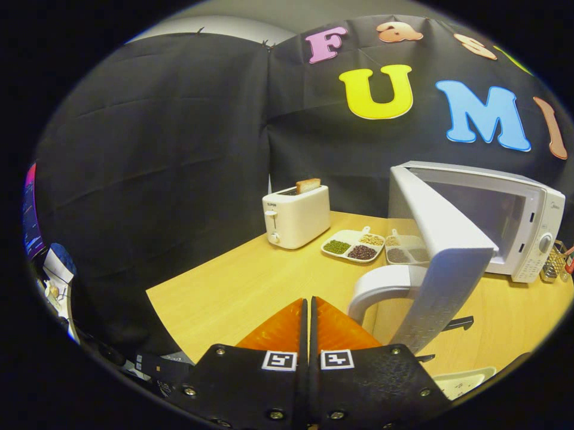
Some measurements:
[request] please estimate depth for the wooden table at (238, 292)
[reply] 0.391 meters, roughly.
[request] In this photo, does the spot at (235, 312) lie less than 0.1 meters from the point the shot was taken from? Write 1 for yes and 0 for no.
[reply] 0
